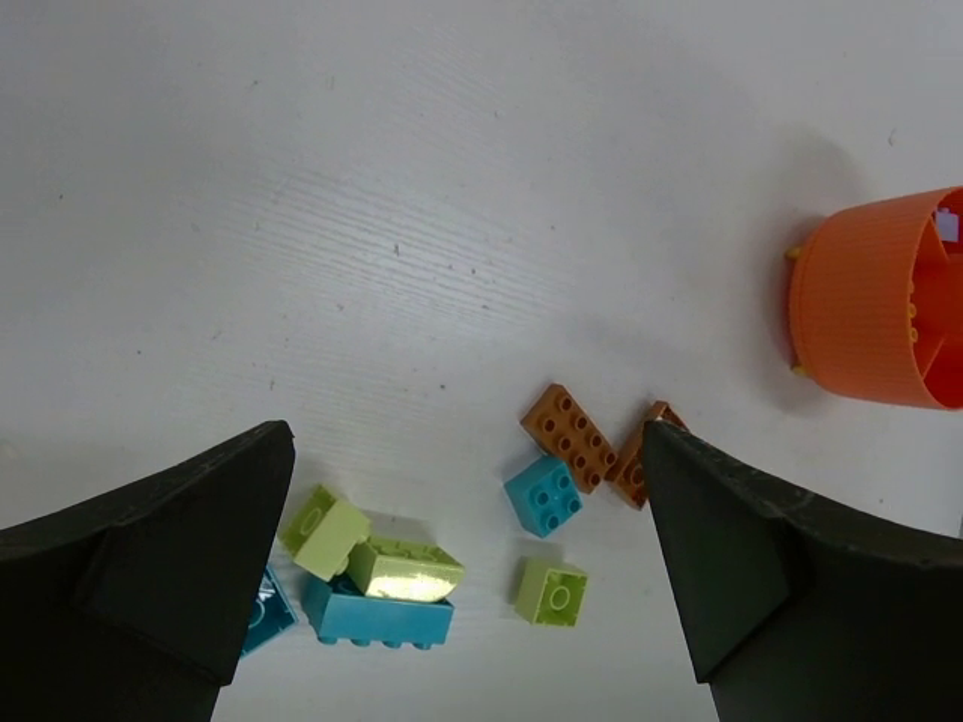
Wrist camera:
If the gripper must move toward the lime brick at (552,591), should it shift right or left in this view?
right
Sliding the small teal brick at (542,494) straight sideways in the image until it meets the long teal brick at (378,617), which direction would it travel: left or right?
left
As a shutter curtain closes across the frame starting from the left, which is hidden last, the long teal brick at (378,617) or the lime brick at (552,591)?
the lime brick
Suppose you tipped the photo onto its side so its top edge faced right. Which of the small teal brick at (542,494) or the long teal brick at (378,617) would sit nearer the right edge?
the small teal brick
